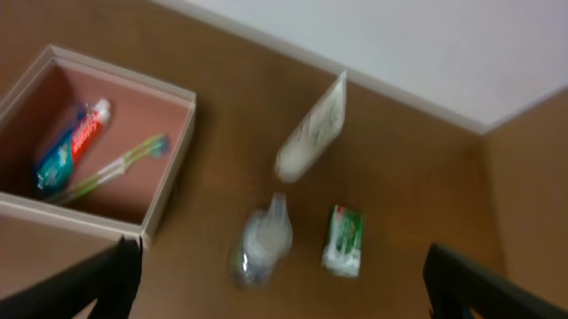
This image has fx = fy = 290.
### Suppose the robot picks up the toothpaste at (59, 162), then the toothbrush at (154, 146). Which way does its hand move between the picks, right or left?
Right.

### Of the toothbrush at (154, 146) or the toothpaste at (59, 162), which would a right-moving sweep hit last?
The toothbrush.

